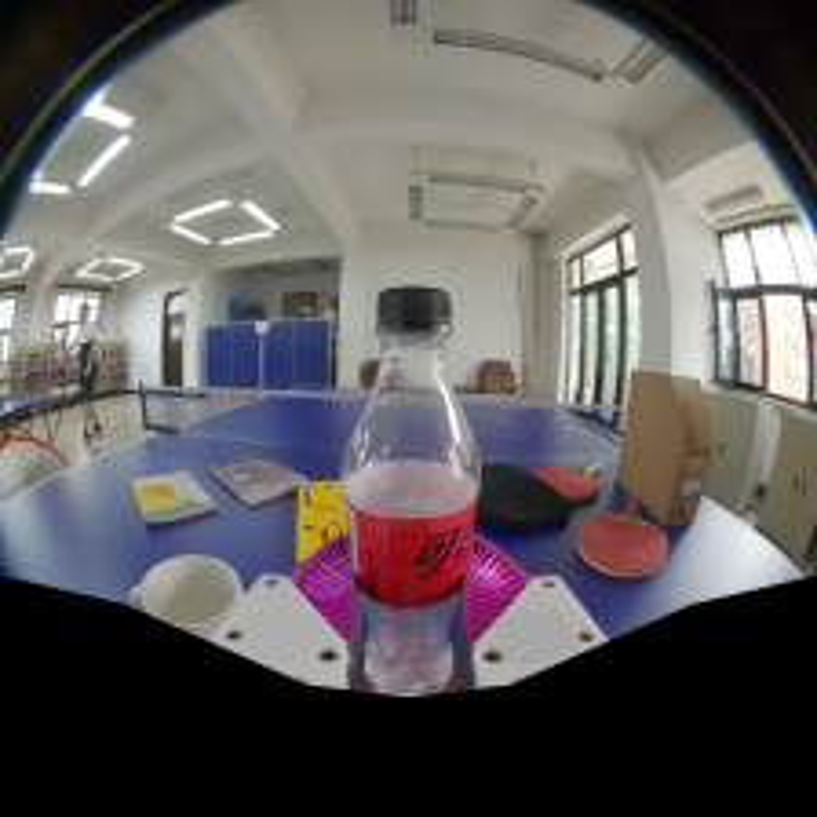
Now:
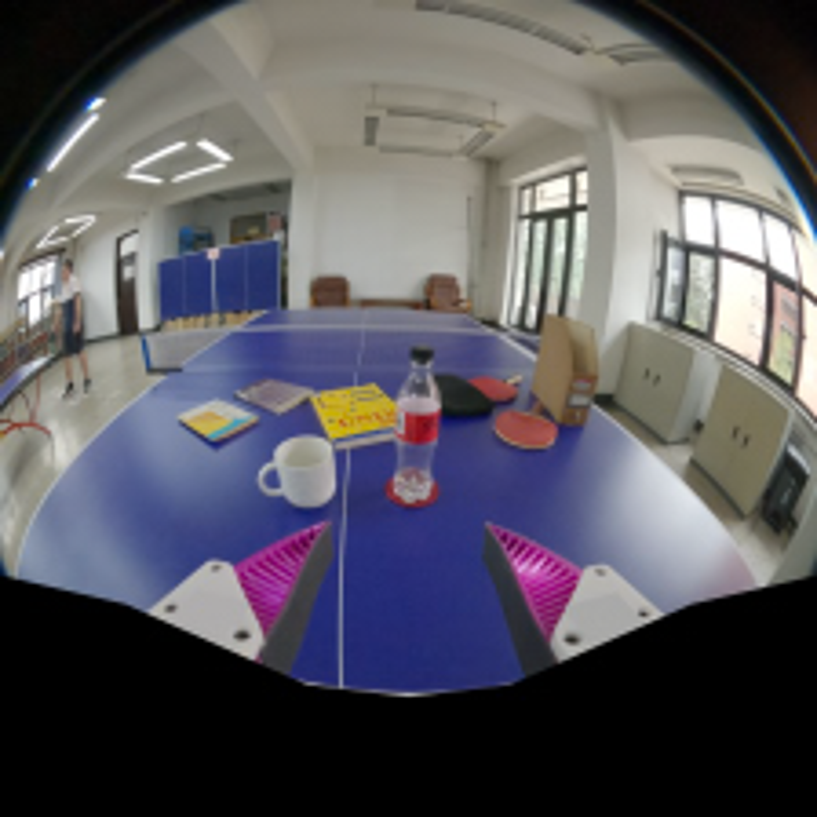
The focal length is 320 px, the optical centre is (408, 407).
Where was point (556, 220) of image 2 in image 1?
[606, 291]
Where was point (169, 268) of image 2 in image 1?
[217, 334]
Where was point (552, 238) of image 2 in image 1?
[604, 312]
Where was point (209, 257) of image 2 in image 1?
[258, 329]
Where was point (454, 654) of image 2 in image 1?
out of view
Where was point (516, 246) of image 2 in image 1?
[568, 324]
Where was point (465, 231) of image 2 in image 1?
[516, 312]
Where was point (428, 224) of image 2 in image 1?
[479, 306]
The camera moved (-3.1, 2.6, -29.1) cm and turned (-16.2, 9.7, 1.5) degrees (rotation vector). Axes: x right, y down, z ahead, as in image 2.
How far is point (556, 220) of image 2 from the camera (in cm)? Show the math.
Match in image 1: (606, 291)
Lens distortion: too large to triangulate
Depth ≈ 397.7 cm
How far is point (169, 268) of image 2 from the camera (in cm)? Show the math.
Match in image 1: (217, 334)
Lens distortion: too large to triangulate
Depth ≈ 484.0 cm
